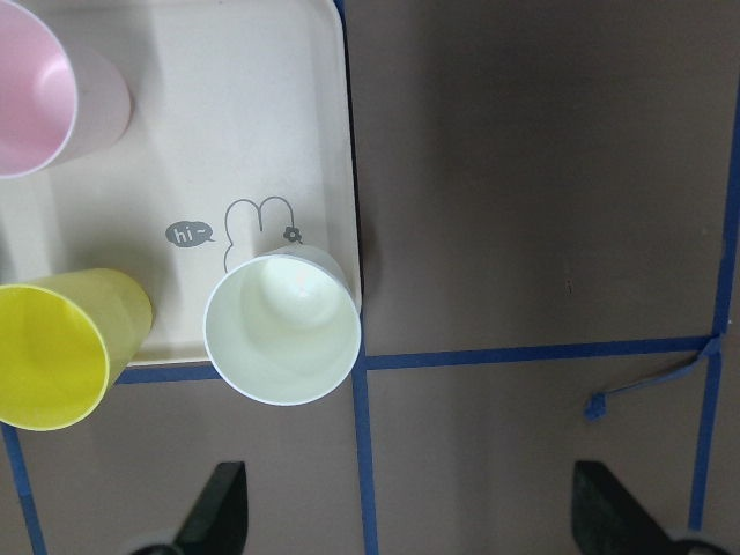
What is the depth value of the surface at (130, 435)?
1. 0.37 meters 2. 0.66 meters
1
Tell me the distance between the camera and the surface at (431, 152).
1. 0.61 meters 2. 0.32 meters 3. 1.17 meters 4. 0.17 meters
2
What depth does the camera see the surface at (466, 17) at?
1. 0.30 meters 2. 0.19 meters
1
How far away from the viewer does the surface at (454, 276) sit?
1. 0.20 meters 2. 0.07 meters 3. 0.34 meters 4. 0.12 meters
3
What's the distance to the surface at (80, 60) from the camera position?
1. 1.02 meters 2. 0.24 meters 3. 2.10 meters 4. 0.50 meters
2
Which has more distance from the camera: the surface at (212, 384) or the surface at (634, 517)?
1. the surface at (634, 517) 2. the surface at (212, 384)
2
